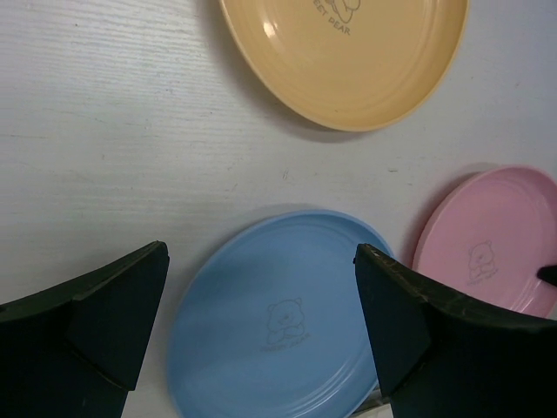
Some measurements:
Point (157, 382) lies at roughly 24.5 cm from the camera.
Point (508, 111) lies at a distance from point (545, 271) of about 18.8 cm.
The depth of point (296, 317) is 28.0 cm.
As the crow flies, point (519, 178) to point (532, 156) is 5.1 cm.
Checking point (248, 227) against point (519, 178), the one with less depth is point (248, 227).
Point (508, 111) has a depth from the camera of 33.6 cm.
The distance between the lens and point (545, 271) is 38.1 cm.
